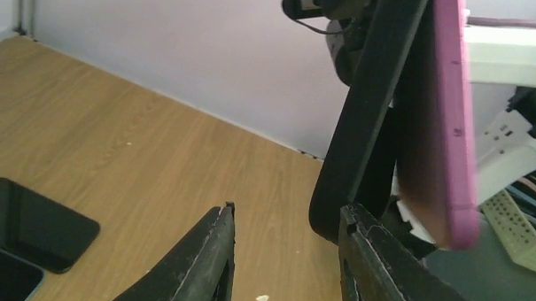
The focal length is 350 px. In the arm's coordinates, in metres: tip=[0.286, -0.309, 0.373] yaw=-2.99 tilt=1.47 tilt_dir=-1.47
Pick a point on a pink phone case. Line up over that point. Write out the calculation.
Pink phone case: at (447, 107)
Going straight down, the gripper lands: below the picture
Offset right in the picture ≈ 0.027 m
Offset up in the picture ≈ 0.012 m
Picture right, in the arm's axes = (cos(yaw), sin(yaw)) = (cos(-2.99), sin(-2.99)) = (-0.989, -0.151)
Picture up, in the arm's axes = (-sin(yaw), cos(yaw)) = (0.151, -0.989)
Move = offset right · picture right + offset up · picture up = 0.027 · (-0.989, -0.151) + 0.012 · (0.151, -0.989) = (-0.025, -0.016) m
New position = tip + move = (0.286, -0.309) + (-0.025, -0.016) = (0.261, -0.325) m
Length of the move = √((-0.025)² + (-0.016)²) = 0.030 m
Lined up before the move (within 0.02 m)? 0.030 ≥ 0.02, so no
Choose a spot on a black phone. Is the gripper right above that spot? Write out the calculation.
Black phone: at (46, 227)
Going straight down, the gripper lands: below the picture
Offset right in the picture ≈ -0.158 m
Offset up in the picture ≈ 0.208 m
Picture right, in the arm's axes = (cos(yaw), sin(yaw)) = (cos(-2.99), sin(-2.99)) = (-0.989, -0.151)
Picture up, in the arm's axes = (-sin(yaw), cos(yaw)) = (0.151, -0.989)
Move = offset right · picture right + offset up · picture up = -0.158 · (-0.989, -0.151) + 0.208 · (0.151, -0.989) = (0.188, -0.182) m
New position = tip + move = (0.286, -0.309) + (0.188, -0.182) = (0.474, -0.491) m
Length of the move = √(0.188² + (-0.182)²) = 0.262 m
Lined up (within 0.02 m)? 0.262 ≥ 0.02, so no
